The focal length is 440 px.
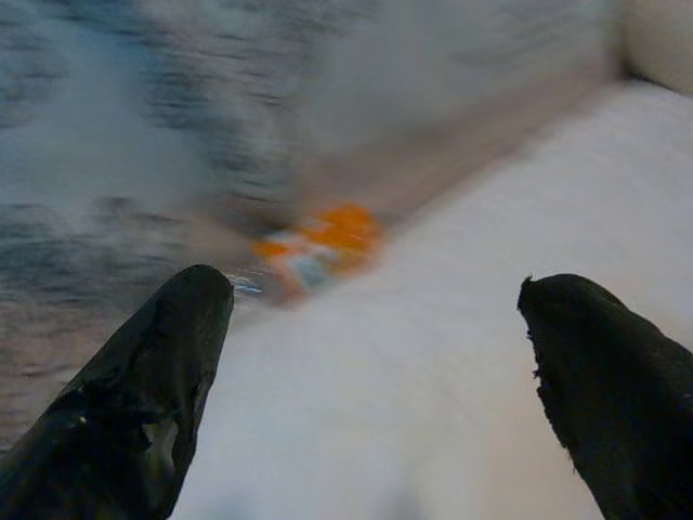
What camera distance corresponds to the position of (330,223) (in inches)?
13.74

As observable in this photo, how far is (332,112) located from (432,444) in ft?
0.868

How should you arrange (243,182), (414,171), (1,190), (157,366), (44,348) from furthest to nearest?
(414,171) → (243,182) → (44,348) → (1,190) → (157,366)

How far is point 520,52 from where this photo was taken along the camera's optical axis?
0.580 metres

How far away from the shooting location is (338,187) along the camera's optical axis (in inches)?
15.40

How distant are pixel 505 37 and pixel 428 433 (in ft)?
1.609

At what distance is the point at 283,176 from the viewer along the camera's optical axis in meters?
0.338

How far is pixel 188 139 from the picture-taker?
0.269 m

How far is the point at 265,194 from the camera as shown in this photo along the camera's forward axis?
0.330 meters

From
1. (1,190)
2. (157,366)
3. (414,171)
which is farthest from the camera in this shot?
(414,171)

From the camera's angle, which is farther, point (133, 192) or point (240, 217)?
point (240, 217)

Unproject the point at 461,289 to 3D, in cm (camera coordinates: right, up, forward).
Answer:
(9.1, -2.7, 34.7)

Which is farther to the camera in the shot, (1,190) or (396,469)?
(396,469)

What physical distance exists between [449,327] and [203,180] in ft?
0.658

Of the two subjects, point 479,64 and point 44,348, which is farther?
point 479,64

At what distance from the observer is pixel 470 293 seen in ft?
1.133

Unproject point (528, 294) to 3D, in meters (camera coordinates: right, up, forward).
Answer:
(0.041, -0.009, 0.099)

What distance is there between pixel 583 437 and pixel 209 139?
259 millimetres

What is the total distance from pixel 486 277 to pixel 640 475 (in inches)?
11.98

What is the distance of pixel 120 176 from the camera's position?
0.251 metres

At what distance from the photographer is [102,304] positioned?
0.888 ft

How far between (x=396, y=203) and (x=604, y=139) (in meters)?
0.349

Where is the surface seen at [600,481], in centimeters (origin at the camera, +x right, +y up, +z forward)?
(4.3, -3.8, 7.5)
